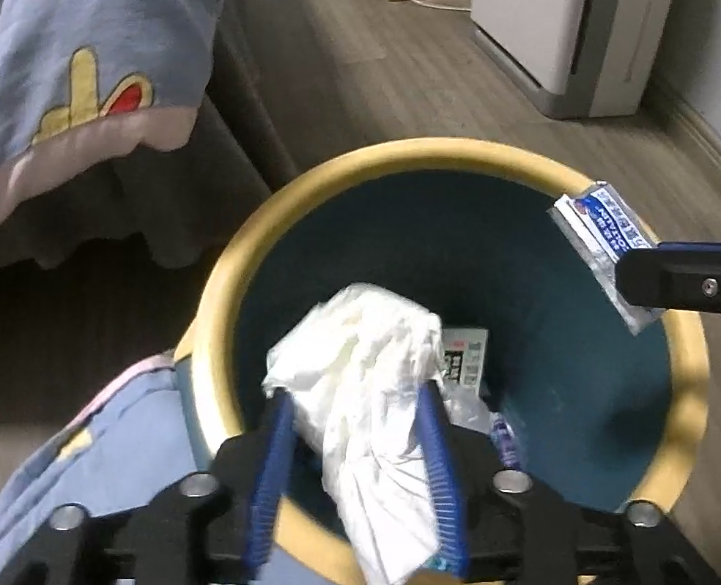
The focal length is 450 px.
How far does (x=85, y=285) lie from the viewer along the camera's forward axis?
55.5cm

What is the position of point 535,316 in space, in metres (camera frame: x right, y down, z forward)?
(0.140, 0.020, 0.343)

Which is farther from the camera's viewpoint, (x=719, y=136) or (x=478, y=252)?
(x=719, y=136)

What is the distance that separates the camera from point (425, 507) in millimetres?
98

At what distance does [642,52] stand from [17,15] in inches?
35.00

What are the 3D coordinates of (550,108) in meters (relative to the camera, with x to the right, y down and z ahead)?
(0.345, -0.332, 0.718)

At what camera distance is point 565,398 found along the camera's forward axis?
0.336 metres

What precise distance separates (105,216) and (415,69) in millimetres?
697

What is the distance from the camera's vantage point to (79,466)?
0.191 metres

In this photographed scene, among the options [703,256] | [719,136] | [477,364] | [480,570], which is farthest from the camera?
[719,136]

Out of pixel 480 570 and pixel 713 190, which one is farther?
pixel 713 190

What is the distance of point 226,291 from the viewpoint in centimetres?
21.8

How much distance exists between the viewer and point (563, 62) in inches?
25.04

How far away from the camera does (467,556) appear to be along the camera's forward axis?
6.4cm

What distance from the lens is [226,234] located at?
425 mm

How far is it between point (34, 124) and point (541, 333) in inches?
14.99

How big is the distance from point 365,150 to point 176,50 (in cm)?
13.2

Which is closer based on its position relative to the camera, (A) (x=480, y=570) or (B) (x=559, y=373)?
(A) (x=480, y=570)

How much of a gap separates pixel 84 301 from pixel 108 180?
283 mm

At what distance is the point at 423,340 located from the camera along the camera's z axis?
129 millimetres

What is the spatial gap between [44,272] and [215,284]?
544 mm

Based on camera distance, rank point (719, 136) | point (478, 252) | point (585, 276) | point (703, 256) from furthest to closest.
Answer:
1. point (719, 136)
2. point (478, 252)
3. point (585, 276)
4. point (703, 256)

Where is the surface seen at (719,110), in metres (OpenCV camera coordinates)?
(0.655, -0.328, 0.578)
